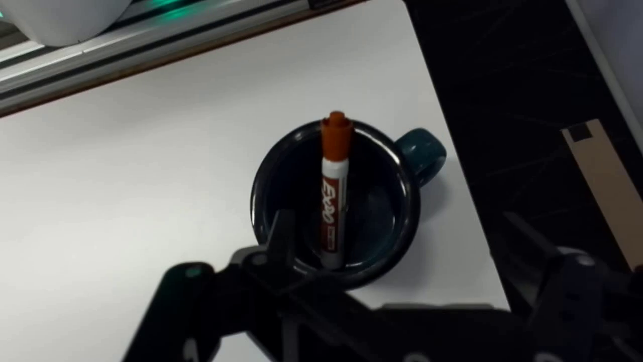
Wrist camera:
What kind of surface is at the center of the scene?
It is a plain, flat white surface.
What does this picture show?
An orange-capped Expo marker sits inside a dark teal mug on a white surface, with black gripper parts in the foreground.
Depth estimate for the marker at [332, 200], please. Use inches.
9.5
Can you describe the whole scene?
A dark mug with a teal handle stands on a white surface, and an Expo marker with an orange-brown cap is inside it. Black gripper parts reach in from the bottom of the view. A metal rail runs along the top left, and a dark area with a tan strip lies to the right.
